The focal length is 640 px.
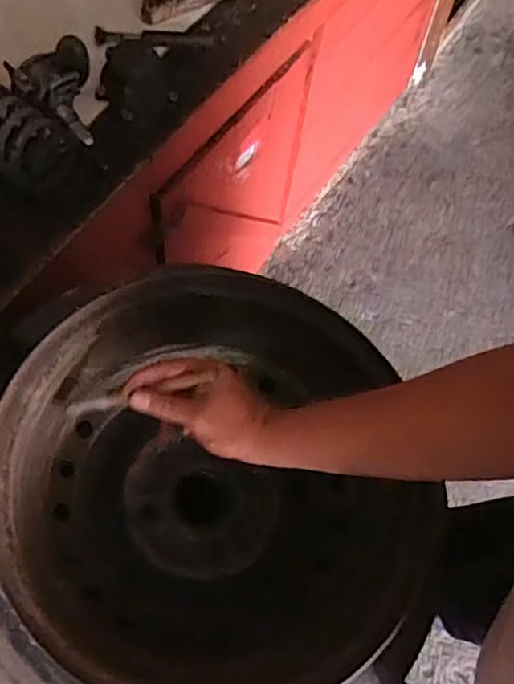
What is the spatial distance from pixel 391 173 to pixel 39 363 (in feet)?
4.69

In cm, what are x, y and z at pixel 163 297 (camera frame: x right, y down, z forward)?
(-8.7, -4.0, 59.5)

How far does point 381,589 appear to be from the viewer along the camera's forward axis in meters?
0.61

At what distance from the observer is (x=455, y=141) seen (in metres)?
1.86

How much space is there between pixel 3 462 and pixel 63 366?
0.10 m

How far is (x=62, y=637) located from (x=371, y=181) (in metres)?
1.52

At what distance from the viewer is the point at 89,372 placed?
61.3 centimetres

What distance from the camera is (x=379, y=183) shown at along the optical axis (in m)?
1.76

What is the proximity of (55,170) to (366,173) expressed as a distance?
3.670ft

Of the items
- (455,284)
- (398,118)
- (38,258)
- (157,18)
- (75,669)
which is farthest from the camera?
(398,118)

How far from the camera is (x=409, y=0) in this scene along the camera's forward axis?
5.055 feet

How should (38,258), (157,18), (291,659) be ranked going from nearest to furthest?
(291,659) < (38,258) < (157,18)

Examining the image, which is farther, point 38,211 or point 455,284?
point 455,284

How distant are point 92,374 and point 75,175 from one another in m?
0.33

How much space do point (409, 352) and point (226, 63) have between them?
87.3 cm

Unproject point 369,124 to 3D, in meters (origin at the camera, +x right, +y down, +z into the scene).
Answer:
(0.306, -0.594, 1.860)

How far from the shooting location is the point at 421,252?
5.531ft

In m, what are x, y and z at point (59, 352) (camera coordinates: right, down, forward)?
(-0.176, 0.009, 0.562)

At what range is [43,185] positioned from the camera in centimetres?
81.4

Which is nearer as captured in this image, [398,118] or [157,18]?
[157,18]

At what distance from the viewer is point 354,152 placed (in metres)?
1.79

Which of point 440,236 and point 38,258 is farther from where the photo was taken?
point 440,236

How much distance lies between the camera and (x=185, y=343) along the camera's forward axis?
2.150ft
